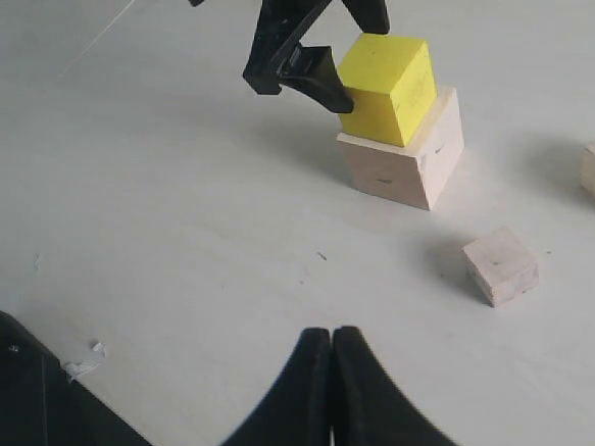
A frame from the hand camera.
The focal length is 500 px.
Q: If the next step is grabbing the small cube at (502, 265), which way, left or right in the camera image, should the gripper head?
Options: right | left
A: right
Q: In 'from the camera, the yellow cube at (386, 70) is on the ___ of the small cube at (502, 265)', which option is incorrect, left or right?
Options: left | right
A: right
